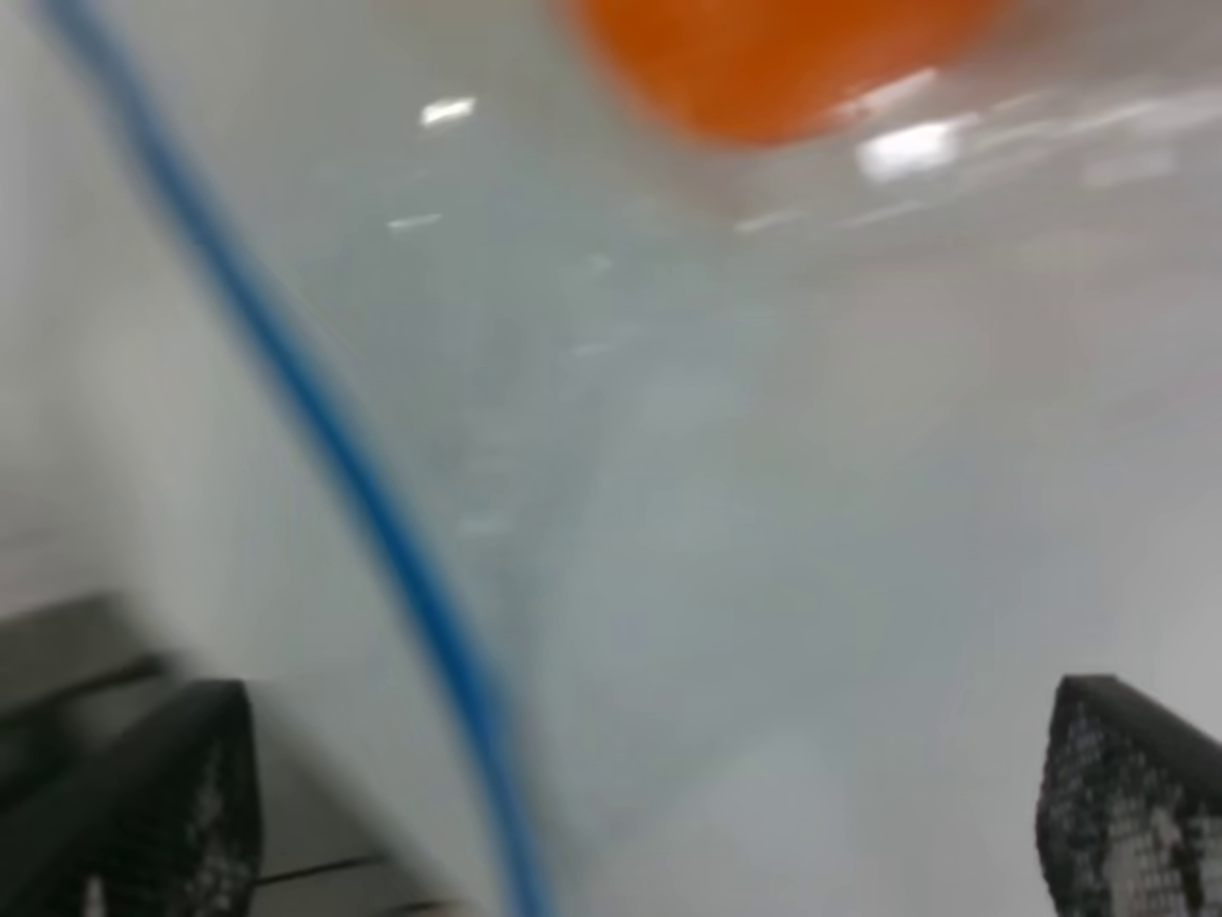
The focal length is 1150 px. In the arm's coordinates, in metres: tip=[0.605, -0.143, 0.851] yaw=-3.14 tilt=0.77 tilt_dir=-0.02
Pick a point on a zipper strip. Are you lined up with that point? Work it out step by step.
Zipper strip: pixel (340, 442)
Where the gripper would land if lowered straight down: (1157, 429)
Error right in the picture ~ -0.270 m
Error up in the picture ~ -0.070 m
Picture right, in the arm's axes = (cos(yaw), sin(yaw)) = (cos(-3.14), sin(-3.14)) = (-1.000, -0.002)
Picture up, in the arm's axes = (-sin(yaw), cos(yaw)) = (0.002, -1.000)
Move = error right * picture right + error up * picture up = -0.270 * (-1.000, -0.002) + (-0.070) * (0.002, -1.000) = (0.270, 0.071) m
Goal = tip + move = (0.605, -0.143) + (0.270, 0.071) = (0.875, -0.072) m
Length of the move = sqrt(0.270**2 + 0.071**2) = 0.279 m
Lined up (within 0.02 m)? 0.279 >= 0.02, so no
